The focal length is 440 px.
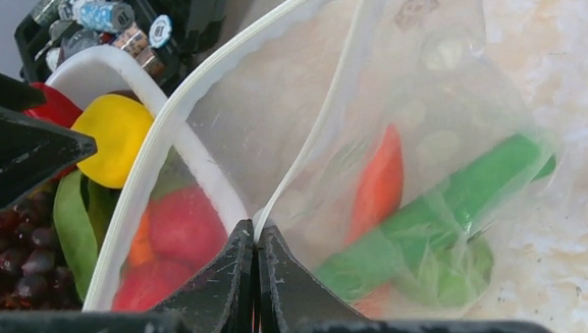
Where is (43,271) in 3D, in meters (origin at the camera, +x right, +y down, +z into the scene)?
(-0.185, 0.078, 0.314)

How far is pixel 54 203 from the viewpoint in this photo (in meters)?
0.38

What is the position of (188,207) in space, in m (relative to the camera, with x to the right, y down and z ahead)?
(-0.080, 0.030, 0.327)

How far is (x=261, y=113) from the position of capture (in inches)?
18.47

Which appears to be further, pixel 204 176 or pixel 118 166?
pixel 118 166

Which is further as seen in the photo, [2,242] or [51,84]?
[51,84]

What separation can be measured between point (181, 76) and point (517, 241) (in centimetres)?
37.9

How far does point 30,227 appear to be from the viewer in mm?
348

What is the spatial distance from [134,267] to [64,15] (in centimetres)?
47.2

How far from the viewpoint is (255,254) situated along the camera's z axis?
11.5cm

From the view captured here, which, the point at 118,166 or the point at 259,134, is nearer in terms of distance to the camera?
the point at 118,166

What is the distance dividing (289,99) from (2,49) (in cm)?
55.5

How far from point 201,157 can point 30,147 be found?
0.11 metres

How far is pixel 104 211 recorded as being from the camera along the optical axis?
377mm

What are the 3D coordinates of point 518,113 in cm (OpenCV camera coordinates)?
(18.0, -4.3, 36.3)

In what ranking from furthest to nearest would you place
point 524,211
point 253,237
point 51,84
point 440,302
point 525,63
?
point 51,84, point 525,63, point 524,211, point 440,302, point 253,237

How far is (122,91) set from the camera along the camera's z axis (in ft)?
1.40

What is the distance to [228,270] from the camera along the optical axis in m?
0.10

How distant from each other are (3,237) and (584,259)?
0.44 metres

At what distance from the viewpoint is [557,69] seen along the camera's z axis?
37.6cm

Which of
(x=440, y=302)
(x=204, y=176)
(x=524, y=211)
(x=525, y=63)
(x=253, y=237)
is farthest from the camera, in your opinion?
(x=525, y=63)

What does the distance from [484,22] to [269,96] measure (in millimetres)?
218

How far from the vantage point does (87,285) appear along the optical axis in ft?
1.08
